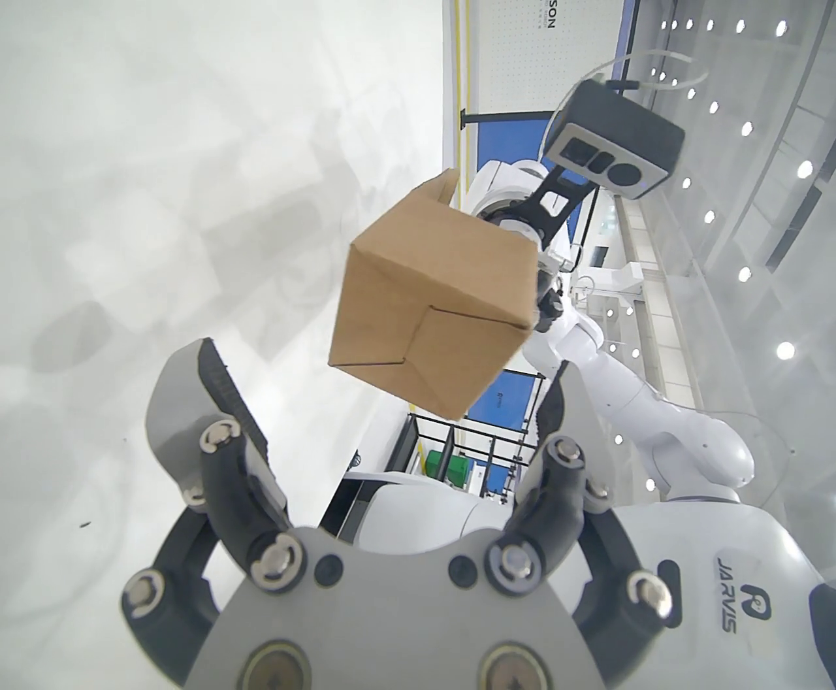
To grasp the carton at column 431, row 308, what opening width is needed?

84 mm

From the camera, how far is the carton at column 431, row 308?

136 mm

